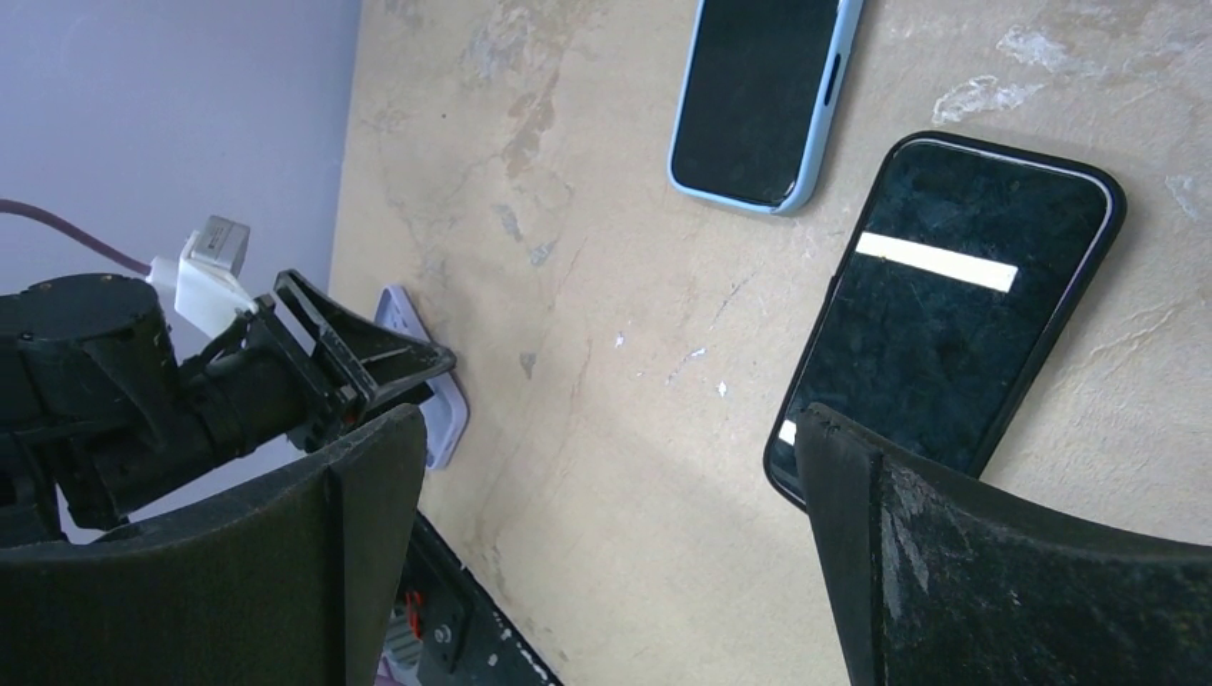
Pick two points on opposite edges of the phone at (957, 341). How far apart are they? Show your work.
Physical span ≈ 7.5 cm
Opposite edges: (829, 286), (1035, 375)
Span in pixels = sqrt((1035 - 829)^2 + (375 - 286)^2) = 224 px
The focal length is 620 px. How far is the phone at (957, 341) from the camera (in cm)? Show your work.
Distance = focal length * physical span / span in pixels = 620 * 7.5 / 224 = 20.8 cm
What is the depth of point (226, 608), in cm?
7.3
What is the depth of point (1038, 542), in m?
0.068
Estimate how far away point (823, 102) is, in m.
0.240
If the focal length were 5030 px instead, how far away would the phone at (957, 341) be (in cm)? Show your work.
Distance = focal length * physical span / span in pixels = 5030 * 7.5 / 224 = 168.4 cm
